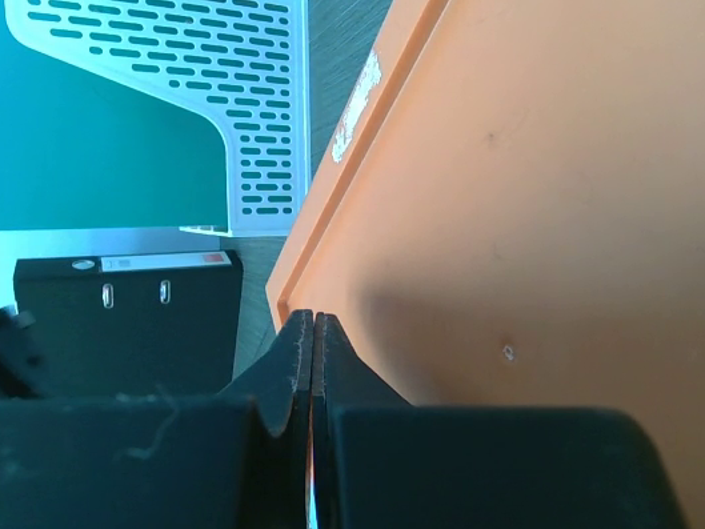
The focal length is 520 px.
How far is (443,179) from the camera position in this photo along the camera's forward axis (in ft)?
0.441

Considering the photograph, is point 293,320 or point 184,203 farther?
point 184,203

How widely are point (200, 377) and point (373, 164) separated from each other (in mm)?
774

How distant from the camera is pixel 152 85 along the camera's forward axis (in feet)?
1.564

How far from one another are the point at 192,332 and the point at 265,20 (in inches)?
18.90

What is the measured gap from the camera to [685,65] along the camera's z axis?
85 millimetres

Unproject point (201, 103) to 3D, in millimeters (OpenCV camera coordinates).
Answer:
(-147, -157, 497)

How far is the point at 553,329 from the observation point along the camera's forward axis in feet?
0.348

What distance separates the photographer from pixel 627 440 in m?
0.035

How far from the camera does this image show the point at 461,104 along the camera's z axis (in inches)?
5.03

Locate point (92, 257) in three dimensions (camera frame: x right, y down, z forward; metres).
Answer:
(-0.381, -0.010, 0.744)

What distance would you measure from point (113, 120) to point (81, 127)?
0.101ft

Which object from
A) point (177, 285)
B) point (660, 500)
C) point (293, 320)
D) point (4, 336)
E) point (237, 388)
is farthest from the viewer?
point (177, 285)

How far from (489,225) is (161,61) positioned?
45.2cm

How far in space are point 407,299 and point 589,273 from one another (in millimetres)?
57

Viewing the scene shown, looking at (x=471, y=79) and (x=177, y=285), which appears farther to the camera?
(x=177, y=285)

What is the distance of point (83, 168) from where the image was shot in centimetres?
50.3

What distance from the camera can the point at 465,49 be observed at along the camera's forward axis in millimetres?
126

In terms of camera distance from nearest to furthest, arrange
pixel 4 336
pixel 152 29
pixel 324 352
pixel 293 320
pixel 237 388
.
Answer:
1. pixel 237 388
2. pixel 324 352
3. pixel 293 320
4. pixel 4 336
5. pixel 152 29

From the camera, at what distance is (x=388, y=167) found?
0.508 feet

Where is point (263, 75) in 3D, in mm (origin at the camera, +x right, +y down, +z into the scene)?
(-90, -191, 519)

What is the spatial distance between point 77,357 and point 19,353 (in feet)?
1.750

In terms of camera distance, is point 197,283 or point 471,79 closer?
point 471,79
